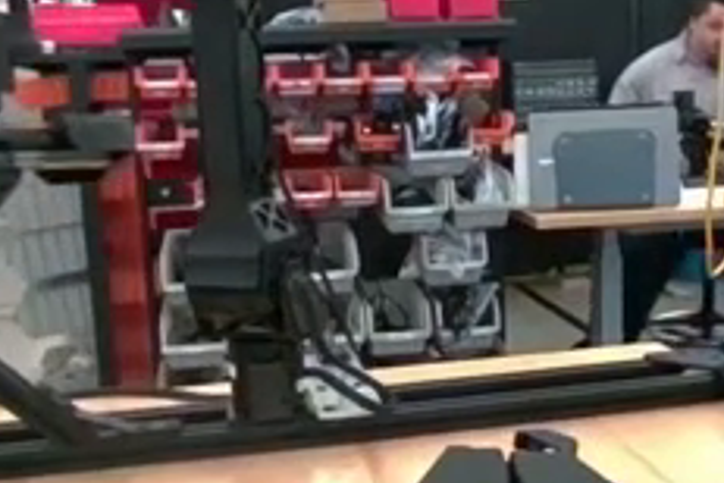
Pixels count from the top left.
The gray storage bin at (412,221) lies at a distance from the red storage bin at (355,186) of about 0.150m.
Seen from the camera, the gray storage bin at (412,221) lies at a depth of 2.199m.
